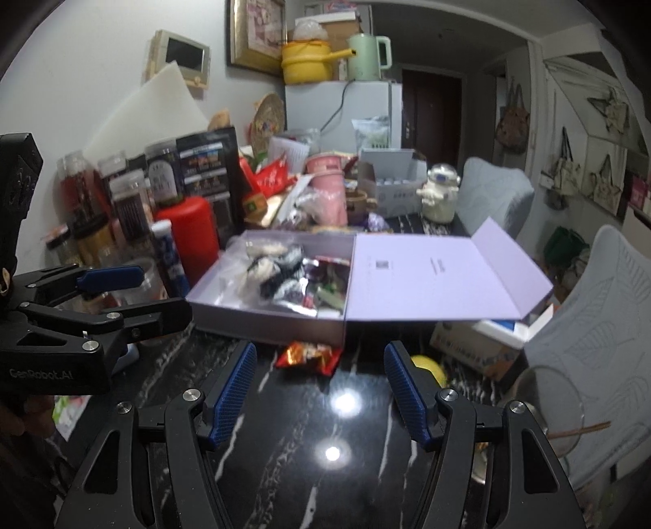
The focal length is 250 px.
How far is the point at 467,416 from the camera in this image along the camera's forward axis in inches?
2.50

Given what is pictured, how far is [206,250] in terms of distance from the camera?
40.2 cm

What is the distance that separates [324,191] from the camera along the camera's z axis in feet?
1.68

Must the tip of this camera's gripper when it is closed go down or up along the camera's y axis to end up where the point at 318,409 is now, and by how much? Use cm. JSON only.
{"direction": "down", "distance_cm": 10.7}

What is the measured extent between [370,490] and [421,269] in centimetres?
28.6

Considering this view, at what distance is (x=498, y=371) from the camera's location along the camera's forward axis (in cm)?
23.9

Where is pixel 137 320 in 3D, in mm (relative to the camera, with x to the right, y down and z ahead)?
(-85, 20, 94)

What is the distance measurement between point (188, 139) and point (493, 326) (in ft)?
1.89

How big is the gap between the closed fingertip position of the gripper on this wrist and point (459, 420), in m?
0.08

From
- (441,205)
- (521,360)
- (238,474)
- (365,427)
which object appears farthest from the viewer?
(441,205)

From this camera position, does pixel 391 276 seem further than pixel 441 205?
No

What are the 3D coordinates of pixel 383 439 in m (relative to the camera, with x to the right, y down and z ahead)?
(0.064, 0.165, 0.212)

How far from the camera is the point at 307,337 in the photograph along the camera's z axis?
303mm

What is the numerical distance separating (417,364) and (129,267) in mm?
278

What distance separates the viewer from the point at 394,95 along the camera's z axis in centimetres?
80.7

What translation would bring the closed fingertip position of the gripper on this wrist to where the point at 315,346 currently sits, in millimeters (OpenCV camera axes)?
(-7, 45, 159)

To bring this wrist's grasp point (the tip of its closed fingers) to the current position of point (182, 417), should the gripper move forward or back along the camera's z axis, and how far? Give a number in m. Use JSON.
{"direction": "back", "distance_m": 0.066}

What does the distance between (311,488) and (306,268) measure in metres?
0.30

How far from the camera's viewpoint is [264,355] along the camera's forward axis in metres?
0.31

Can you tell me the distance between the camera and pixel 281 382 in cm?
27.6

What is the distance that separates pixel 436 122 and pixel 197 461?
4085mm

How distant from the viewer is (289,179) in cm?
55.5

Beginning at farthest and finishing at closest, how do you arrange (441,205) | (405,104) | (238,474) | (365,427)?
(405,104), (441,205), (365,427), (238,474)

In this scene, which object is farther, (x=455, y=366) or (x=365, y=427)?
(x=455, y=366)

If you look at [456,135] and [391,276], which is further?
[456,135]

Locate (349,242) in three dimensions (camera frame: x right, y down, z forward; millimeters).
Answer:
(54, -65, 463)

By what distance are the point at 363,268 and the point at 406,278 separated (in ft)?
0.21
